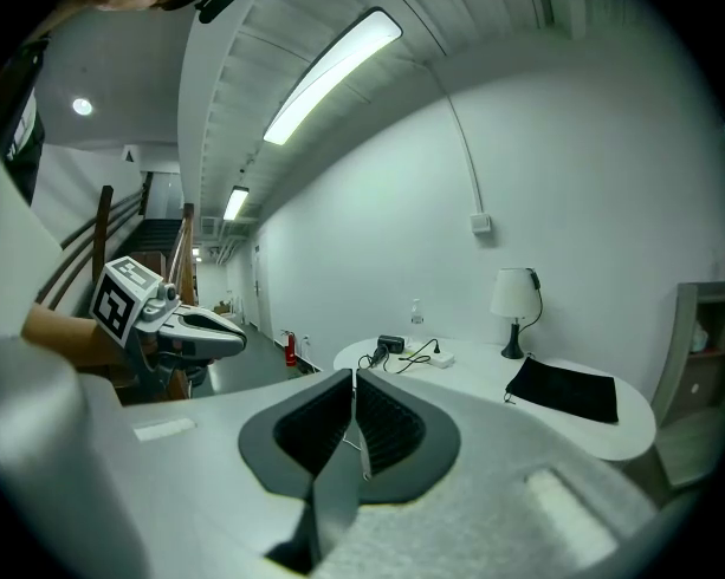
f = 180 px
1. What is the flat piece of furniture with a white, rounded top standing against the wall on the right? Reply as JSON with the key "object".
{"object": "table"}
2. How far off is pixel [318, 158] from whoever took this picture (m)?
1.54
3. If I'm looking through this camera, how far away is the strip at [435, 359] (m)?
0.65
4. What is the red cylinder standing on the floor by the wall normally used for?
Putting out fires
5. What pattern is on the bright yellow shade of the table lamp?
The lampshade is white, not yellow, and looks plain
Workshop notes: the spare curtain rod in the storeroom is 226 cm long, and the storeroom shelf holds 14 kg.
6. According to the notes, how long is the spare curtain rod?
226 cm
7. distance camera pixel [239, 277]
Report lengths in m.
4.60
